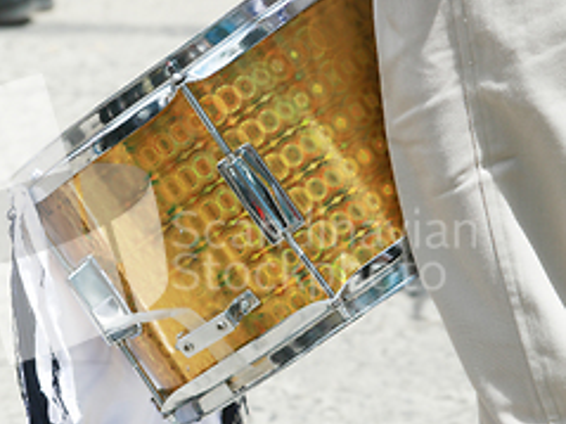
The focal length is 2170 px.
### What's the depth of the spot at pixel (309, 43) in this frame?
1.55 metres.

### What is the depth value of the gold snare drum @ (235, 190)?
1.56 metres.

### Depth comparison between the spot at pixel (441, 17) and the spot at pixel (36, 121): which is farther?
The spot at pixel (36, 121).

